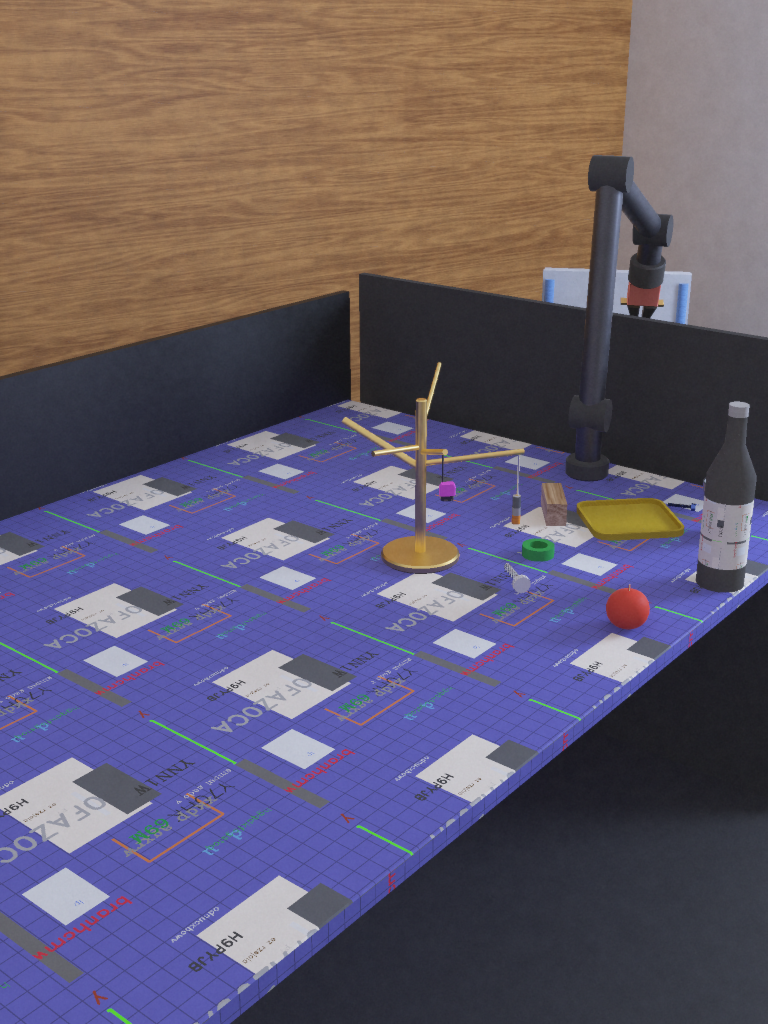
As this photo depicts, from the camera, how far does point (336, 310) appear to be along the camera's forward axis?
2.818 meters

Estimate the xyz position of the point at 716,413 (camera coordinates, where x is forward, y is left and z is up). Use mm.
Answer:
(2399, -652, 193)

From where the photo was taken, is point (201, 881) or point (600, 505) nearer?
point (201, 881)

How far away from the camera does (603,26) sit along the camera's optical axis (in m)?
4.880

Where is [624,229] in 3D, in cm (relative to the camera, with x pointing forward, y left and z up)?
(523.3, -102.8, 120.8)

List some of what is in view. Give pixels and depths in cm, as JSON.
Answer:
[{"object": "tray", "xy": [629, 519], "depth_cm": 222.3}, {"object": "block", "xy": [553, 504], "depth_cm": 218.9}]

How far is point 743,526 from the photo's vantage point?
6.268 ft

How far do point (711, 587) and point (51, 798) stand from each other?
42.10 inches

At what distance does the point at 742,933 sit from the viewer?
2208mm

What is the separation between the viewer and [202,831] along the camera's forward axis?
54.57 inches

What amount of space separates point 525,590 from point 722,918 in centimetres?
79.2

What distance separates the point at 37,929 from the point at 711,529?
1.172m

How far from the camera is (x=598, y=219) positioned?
2273 millimetres

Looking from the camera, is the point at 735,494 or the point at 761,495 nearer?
the point at 735,494

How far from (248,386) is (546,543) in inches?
34.16

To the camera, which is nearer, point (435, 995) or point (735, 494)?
point (735, 494)

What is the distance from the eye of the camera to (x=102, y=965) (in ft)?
3.910

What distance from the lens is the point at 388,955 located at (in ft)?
7.084
